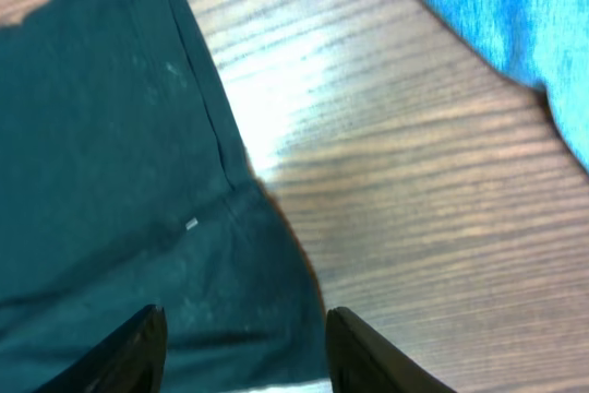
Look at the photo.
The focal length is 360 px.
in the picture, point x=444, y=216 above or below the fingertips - above
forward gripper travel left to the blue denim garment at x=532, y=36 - 10.4 centimeters
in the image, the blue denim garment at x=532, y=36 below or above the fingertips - above
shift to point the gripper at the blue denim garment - 13.1 centimeters to the right, 7.0 centimeters up
